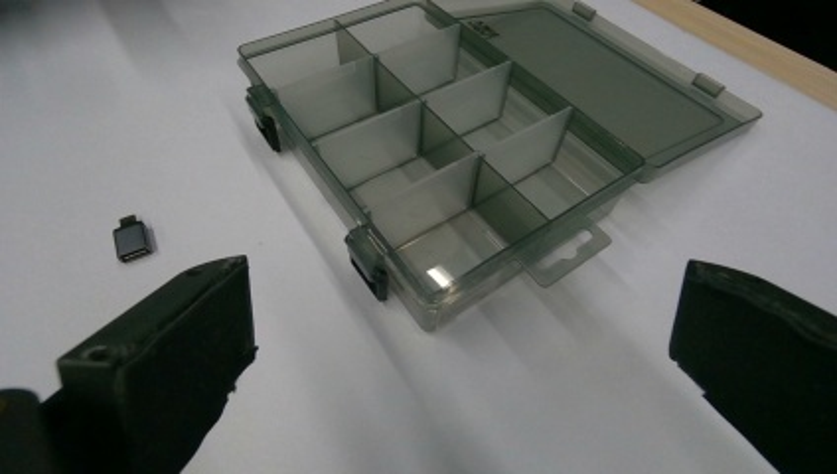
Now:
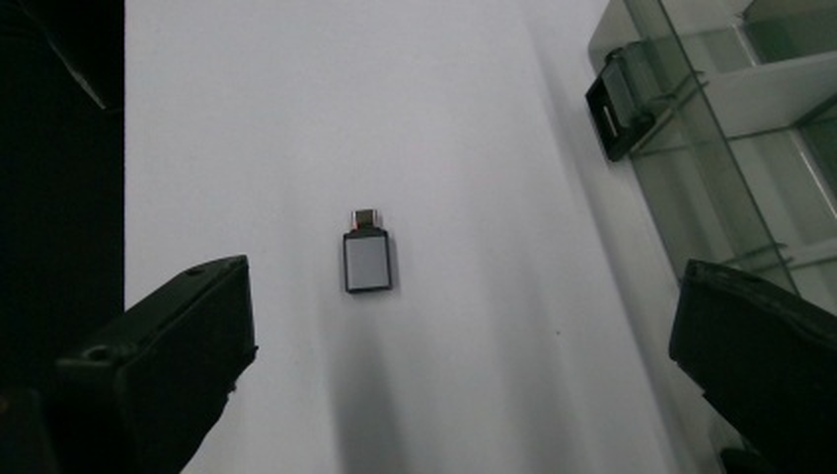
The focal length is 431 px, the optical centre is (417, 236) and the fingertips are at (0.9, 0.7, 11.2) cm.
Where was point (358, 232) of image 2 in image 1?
[123, 227]
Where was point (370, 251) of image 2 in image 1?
[131, 233]
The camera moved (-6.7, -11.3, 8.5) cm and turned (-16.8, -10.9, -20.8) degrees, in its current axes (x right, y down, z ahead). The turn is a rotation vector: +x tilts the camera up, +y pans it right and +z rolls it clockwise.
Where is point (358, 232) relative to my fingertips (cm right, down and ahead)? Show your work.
Same point in image 1: (123, 227)
Lens distortion: small
With the camera's turn undone = (123, 227) rotated by (16.8, 10.9, 20.8) degrees = (255, 16)
Shift in y = 16 - 232 = -216 px
Pixels from centre = 16 - 236 = -220 px
Depth = (focal length * move down - pixels from centre * move ahead) / shift = (431 * (-11.3) - (-220) * 8.5) / (-216) = (-4870.3 - (-1870)) / (-216) = -3000.3 / (-216) = 13.9 cm
Right of the camera = (x - centre x) * depth / focal length = (358 - 417) * 13.9 / 431 = -1.9 cm
Down from the camera = (y - centre y) * depth / focal length = (232 - 236) * 13.9 / 431 = -0.1 cm
From the fingertips = (right, down, depth) - fingertips = (-1.9, -0.1, 13.9) - (0.9, 0.7, 11.2) = (-2.8, -0.8, 2.7) cm
Is that point where the fingertips would close? no
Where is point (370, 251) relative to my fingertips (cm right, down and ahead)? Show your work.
Same point in image 1: (131, 233)
Lens distortion: small
With the camera's turn undone = (131, 233) rotated by (16.8, 10.9, 20.8) degrees = (260, 25)
Shift in y = 25 - 251 = -226 px
Pixels from centre = 25 - 236 = -211 px
Depth = (focal length * move down - pixels from centre * move ahead) / shift = (431 * (-11.3) - (-211) * 8.5) / (-226) = (-4870.3 - (-1793.5)) / (-226) = -3076.8 / (-226) = 13.6 cm
Right of the camera = (x - centre x) * depth / focal length = (370 - 417) * 13.6 / 431 = -1.5 cm
Down from the camera = (y - centre y) * depth / focal length = (251 - 236) * 13.6 / 431 = 0.5 cm
From the fingertips = (right, down, depth) - fingertips = (-1.5, 0.5, 13.6) - (0.9, 0.7, 11.2) = (-2.4, -0.2, 2.4) cm
Is that point where the fingertips would close? no
